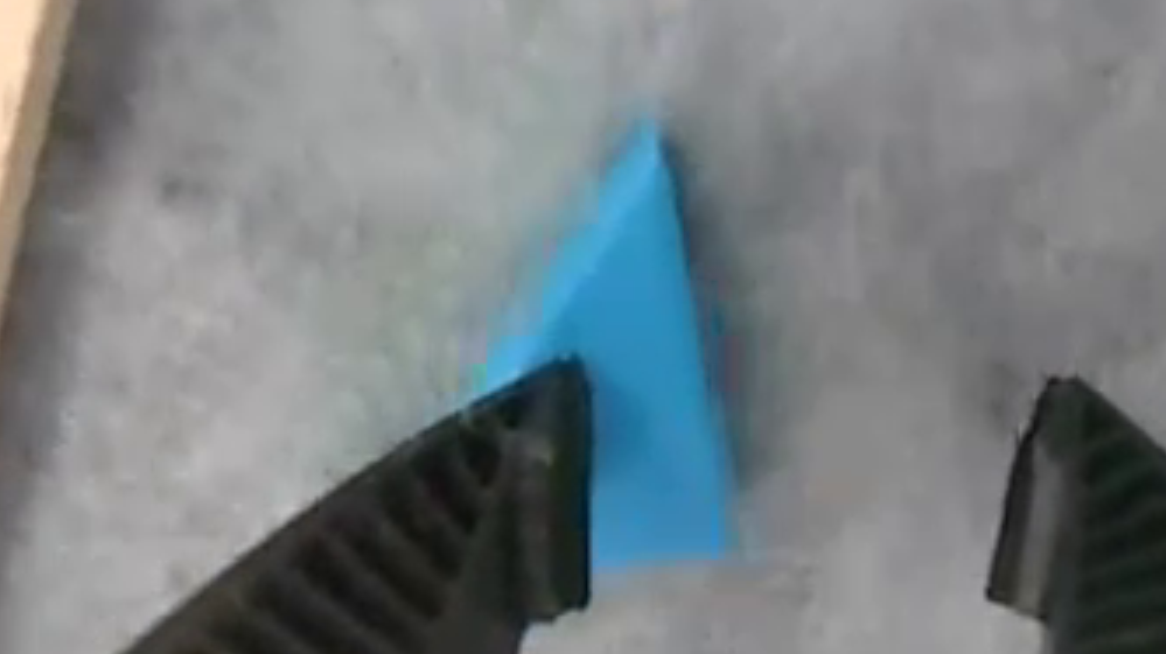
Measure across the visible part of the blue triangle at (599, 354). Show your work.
Actual span: about 1.8 cm
Opposite edges: (482, 378), (705, 334)
Span in pixels = sqrt((705 - 482)^2 + (378 - 334)^2) = 227 px
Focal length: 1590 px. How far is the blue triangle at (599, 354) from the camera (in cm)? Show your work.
Distance from the camera = focal length * actual span / span in pixels = 1590 * 1.8 / 227 = 12.6 cm
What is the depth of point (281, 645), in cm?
9.5
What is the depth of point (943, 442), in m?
0.133
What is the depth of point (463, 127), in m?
0.122
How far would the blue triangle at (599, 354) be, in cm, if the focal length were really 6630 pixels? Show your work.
Distance from the camera = focal length * actual span / span in pixels = 6630 * 1.8 / 227 = 52.6 cm
